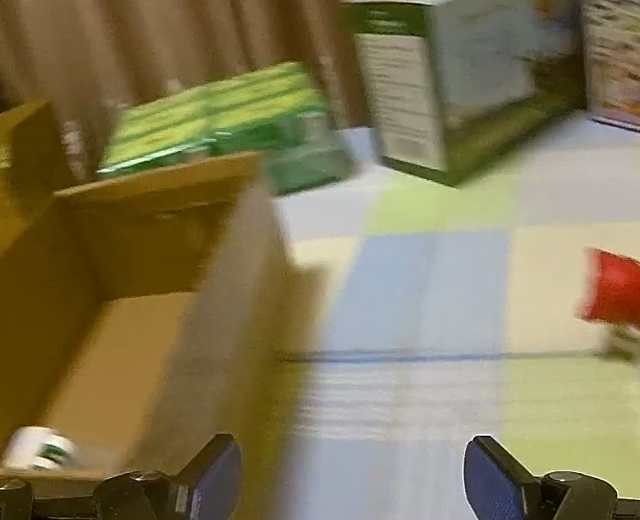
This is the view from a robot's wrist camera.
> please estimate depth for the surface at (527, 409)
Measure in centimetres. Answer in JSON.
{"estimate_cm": 38.1}
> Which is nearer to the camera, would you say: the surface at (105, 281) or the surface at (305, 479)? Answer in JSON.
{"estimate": "surface at (305, 479)"}
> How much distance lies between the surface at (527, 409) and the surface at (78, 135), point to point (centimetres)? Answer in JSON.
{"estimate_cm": 185.8}
